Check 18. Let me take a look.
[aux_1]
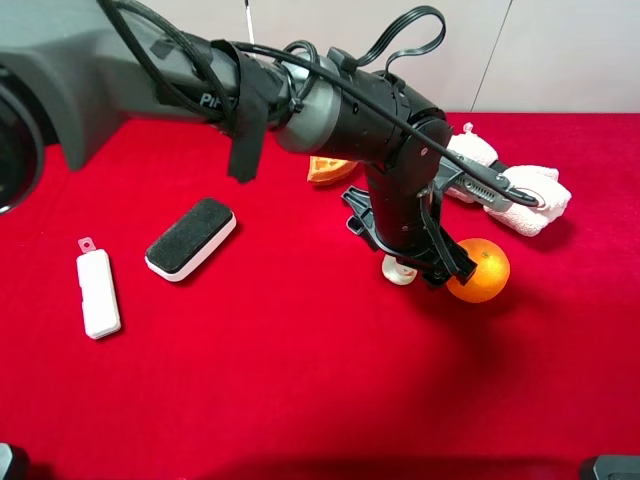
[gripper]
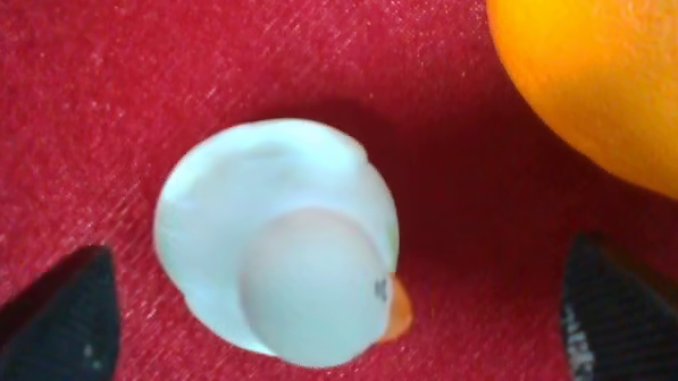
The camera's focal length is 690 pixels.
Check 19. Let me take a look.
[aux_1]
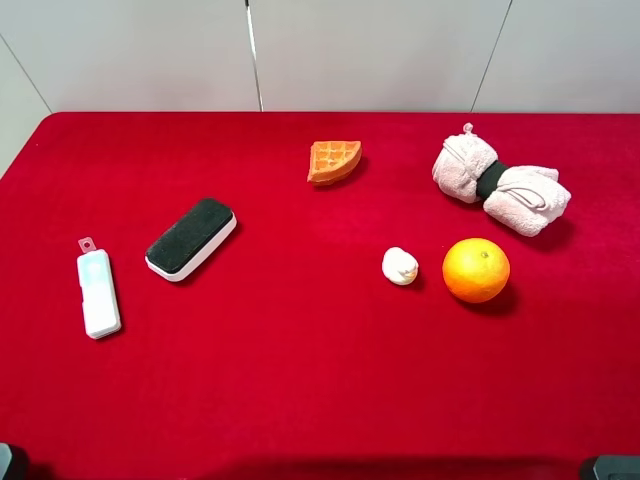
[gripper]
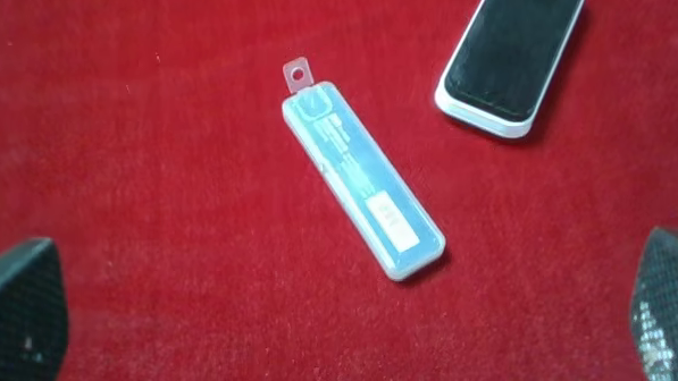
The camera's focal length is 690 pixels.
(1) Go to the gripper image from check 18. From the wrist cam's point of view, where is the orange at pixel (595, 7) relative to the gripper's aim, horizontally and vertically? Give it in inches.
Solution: 1.3 right, then 2.1 up
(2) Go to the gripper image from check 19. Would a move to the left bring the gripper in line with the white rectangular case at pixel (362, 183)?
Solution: No
